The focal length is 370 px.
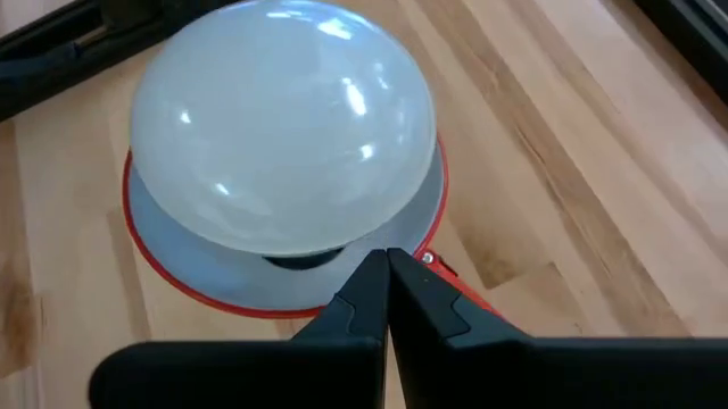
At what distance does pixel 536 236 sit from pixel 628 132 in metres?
0.097

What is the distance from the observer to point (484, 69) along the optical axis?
0.928 ft

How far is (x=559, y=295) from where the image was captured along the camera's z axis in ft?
0.755

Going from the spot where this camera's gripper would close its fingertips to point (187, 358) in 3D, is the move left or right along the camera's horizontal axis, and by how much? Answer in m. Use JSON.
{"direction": "left", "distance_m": 0.028}

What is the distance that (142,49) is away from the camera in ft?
1.141

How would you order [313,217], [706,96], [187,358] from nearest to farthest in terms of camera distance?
1. [187,358]
2. [313,217]
3. [706,96]

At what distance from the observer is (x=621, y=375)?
38 millimetres

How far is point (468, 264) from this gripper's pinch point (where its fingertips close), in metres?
0.149

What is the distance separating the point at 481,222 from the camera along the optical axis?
0.251m

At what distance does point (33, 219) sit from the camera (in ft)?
1.047

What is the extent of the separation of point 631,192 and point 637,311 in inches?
2.96

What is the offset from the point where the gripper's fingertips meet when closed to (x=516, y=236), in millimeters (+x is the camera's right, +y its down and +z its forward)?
(89, 2, 135)

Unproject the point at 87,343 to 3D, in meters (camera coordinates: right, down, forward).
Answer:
(-0.210, 0.104, 0.278)

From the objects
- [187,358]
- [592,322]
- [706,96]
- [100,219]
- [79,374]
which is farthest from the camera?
[100,219]

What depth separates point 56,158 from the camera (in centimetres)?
33.4

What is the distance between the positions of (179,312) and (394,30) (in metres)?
0.278

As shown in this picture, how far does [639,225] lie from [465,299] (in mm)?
221

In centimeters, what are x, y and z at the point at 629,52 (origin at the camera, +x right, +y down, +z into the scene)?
(19.1, -11.1, 26.6)

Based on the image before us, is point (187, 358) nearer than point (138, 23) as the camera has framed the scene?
Yes

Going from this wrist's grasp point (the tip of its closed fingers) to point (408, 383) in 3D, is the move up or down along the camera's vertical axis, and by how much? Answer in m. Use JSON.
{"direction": "down", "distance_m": 0.021}

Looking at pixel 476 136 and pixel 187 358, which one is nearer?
pixel 187 358

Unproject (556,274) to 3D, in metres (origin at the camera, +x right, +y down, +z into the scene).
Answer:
(0.121, 0.043, 0.234)

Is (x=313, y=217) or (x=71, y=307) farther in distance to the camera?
(x=71, y=307)

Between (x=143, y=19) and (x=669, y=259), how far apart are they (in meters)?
0.446

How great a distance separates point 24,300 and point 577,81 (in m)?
0.461

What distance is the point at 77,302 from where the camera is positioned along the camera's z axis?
289mm

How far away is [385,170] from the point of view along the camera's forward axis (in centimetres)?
11.7
